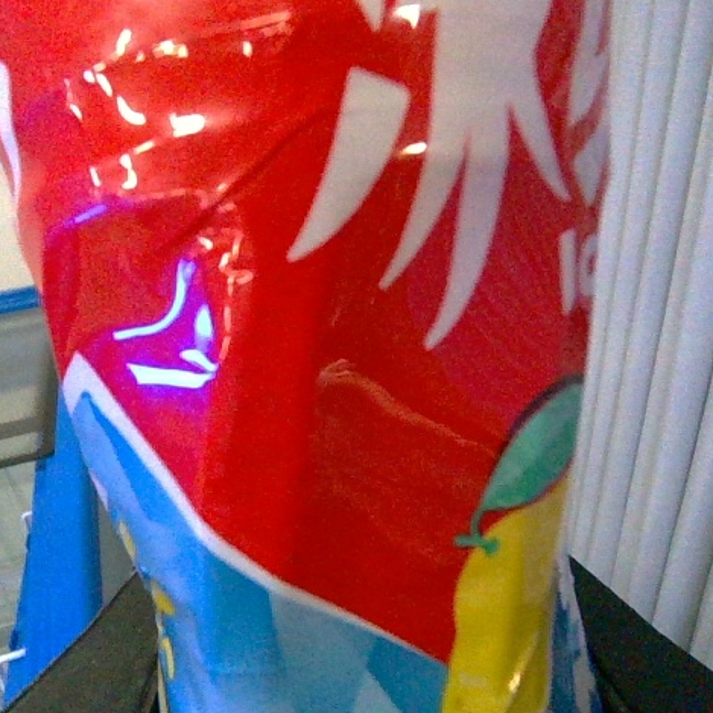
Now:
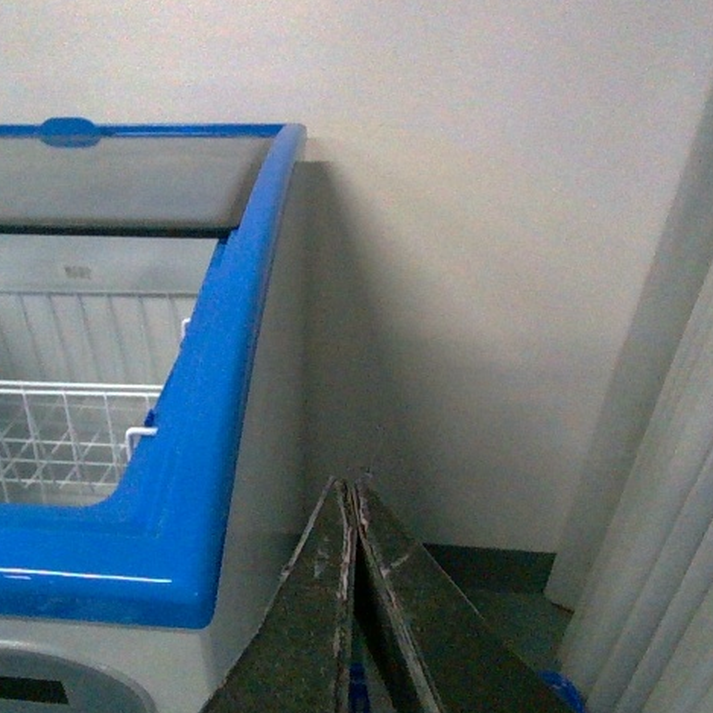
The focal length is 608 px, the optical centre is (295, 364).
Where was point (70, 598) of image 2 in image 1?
out of view
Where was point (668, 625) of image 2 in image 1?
hidden
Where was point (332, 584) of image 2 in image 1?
on the gripper
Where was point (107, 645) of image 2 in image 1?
out of view
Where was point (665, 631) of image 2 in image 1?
hidden
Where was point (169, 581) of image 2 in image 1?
out of view
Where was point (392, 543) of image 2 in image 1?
on the gripper
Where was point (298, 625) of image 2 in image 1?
on the gripper
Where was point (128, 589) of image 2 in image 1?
out of view
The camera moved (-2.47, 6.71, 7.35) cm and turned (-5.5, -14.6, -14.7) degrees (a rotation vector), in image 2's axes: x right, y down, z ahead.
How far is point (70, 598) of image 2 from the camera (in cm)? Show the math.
In image 1: out of view, so can't triangulate
Estimated depth ~ 22.9 cm
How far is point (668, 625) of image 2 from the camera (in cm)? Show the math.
In image 1: hidden, so can't triangulate
Estimated depth ~ 67.4 cm
